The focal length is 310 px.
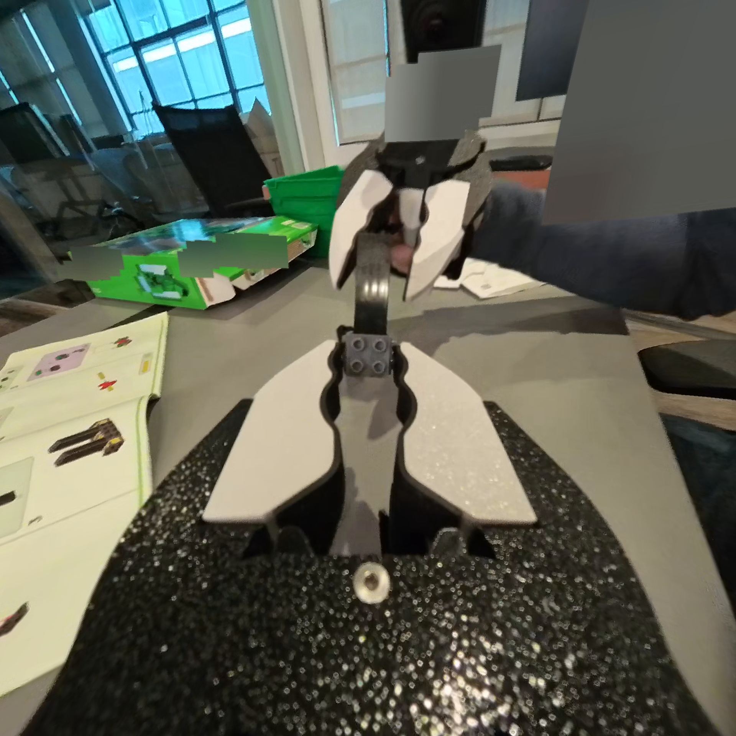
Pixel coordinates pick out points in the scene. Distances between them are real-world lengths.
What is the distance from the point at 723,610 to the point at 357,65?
4.67 metres

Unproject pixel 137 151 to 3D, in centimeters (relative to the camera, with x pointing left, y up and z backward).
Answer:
(233.4, 219.0, -313.1)

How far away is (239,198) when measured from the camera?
4.104ft

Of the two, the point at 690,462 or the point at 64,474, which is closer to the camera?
the point at 64,474

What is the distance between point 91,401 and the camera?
11.49 inches

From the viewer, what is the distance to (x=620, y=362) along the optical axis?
10.40 inches

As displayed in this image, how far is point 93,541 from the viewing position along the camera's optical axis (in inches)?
7.24

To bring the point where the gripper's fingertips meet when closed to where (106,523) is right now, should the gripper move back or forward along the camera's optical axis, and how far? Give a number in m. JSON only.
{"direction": "forward", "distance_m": 0.049}

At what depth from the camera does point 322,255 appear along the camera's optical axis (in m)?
0.57

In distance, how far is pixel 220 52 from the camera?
12.010 ft

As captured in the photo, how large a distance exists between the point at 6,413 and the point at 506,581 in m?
0.43

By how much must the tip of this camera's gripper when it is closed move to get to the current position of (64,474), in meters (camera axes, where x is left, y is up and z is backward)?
(0.211, -0.083, -0.070)

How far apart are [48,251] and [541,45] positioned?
13.388 feet

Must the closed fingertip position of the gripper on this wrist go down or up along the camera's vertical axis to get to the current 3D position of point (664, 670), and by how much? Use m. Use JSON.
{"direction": "down", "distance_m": 0.052}

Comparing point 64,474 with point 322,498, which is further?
point 64,474

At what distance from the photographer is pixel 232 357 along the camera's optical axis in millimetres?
333

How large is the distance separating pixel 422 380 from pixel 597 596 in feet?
0.21

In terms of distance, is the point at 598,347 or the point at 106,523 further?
the point at 598,347

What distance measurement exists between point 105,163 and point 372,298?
172.82 inches

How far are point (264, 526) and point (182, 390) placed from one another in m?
0.28

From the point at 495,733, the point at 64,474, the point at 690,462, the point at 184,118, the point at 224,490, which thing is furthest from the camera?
the point at 184,118

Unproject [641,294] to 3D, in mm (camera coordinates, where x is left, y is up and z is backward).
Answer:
(-260, 70, -294)

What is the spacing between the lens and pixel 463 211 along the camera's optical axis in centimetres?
19.0

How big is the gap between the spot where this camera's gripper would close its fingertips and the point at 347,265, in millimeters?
73

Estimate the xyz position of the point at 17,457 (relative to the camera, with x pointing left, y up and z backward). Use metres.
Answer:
(0.252, -0.065, -0.223)

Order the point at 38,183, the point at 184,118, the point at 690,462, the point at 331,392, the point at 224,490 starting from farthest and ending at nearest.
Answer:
the point at 38,183 > the point at 184,118 > the point at 690,462 > the point at 331,392 > the point at 224,490

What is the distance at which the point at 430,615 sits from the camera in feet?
0.15
